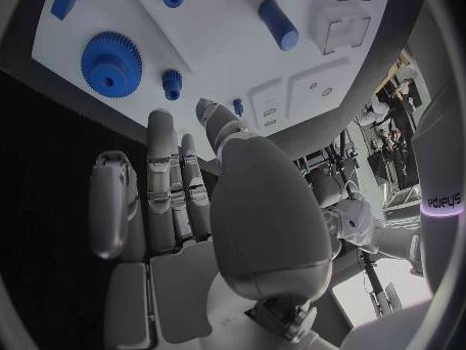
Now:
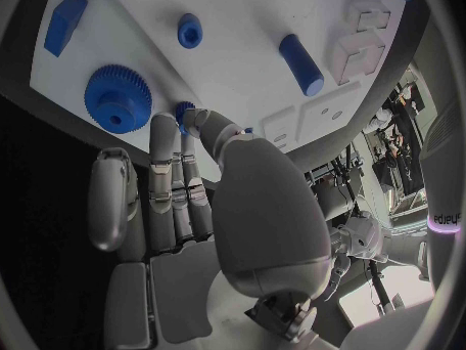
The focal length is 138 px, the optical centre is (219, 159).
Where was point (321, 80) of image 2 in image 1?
[295, 33]
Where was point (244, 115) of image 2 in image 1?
[232, 85]
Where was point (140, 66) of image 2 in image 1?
[132, 32]
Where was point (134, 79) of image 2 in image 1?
[126, 43]
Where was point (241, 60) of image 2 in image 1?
[223, 23]
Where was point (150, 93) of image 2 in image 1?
[141, 58]
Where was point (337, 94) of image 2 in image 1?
[325, 68]
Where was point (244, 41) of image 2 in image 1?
[225, 5]
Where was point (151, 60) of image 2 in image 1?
[142, 26]
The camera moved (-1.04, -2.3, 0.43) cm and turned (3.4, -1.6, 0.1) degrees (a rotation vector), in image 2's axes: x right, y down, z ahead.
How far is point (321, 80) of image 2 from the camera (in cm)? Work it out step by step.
Same point in image 1: (295, 33)
Lens distortion: too large to triangulate
Depth by eye: about 6.5 cm
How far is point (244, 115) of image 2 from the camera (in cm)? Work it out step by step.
Same point in image 1: (232, 85)
Lens distortion: too large to triangulate
Depth by eye: about 16.2 cm
